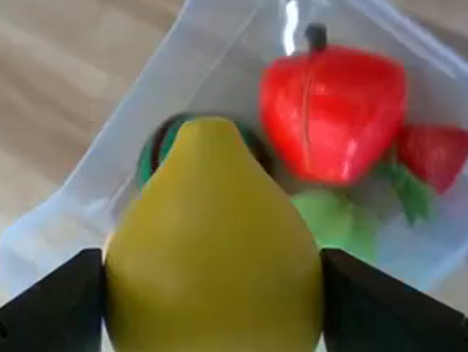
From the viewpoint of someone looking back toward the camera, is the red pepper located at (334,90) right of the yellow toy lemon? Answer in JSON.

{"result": "no"}

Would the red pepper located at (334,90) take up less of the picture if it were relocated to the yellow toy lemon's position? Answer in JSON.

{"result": "no"}

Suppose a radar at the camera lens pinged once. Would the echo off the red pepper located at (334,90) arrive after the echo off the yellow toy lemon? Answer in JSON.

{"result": "yes"}

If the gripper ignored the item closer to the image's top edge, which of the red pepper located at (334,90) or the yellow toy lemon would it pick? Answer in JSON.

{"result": "the yellow toy lemon"}

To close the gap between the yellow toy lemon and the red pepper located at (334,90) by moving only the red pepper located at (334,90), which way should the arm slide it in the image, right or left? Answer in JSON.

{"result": "left"}

